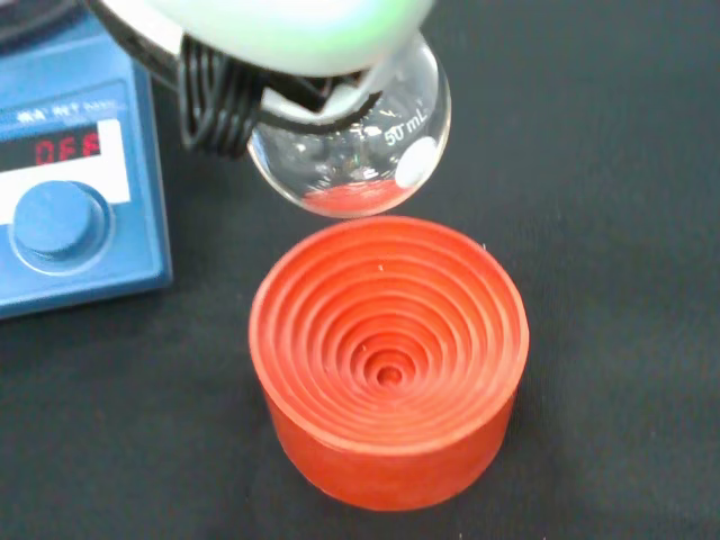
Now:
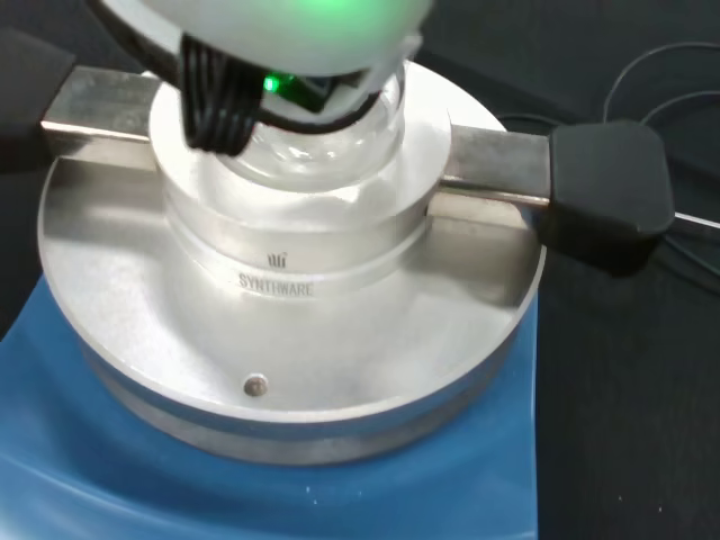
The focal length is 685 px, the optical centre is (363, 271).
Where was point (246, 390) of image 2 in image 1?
out of view
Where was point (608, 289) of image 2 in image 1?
out of view
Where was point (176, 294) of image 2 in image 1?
out of view
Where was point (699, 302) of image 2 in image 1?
out of view
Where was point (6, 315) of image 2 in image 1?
out of view
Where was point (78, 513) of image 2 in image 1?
out of view
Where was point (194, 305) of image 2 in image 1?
out of view
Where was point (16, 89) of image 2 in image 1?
out of view
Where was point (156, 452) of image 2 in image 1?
out of view
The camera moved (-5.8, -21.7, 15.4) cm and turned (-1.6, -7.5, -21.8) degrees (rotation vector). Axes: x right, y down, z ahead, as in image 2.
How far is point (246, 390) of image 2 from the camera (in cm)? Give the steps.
Same point in image 1: out of view, so can't triangulate
Depth by eye ≈ 16.5 cm
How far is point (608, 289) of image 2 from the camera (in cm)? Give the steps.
Same point in image 1: out of view, so can't triangulate
Depth by eye ≈ 30.6 cm
